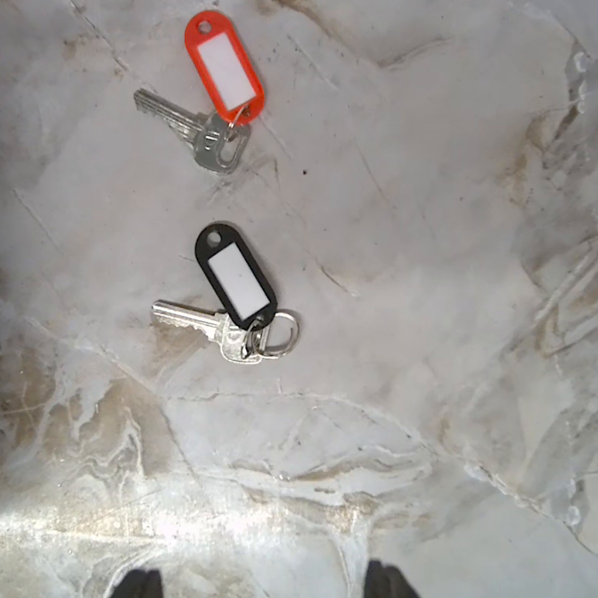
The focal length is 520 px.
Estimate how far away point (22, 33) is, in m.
0.229
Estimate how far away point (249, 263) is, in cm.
23.0
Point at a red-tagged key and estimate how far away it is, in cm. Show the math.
Pixel: (211, 38)
Endpoints: (198, 13), (250, 122)
Size in pixels = √((250 - 198)² + (122 - 13)²) = 121 px
Actual size ≈ 5.0 cm
Distance = focal length · actual size / size in pixels = 520 · 5.0 / 121 = 21.5 cm
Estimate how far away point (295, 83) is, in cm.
23.0
